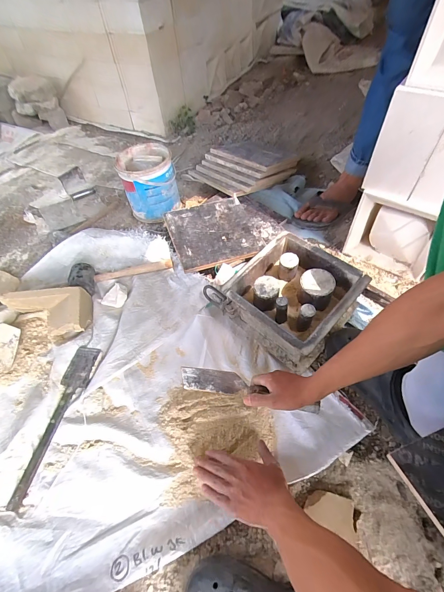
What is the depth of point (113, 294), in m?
0.767
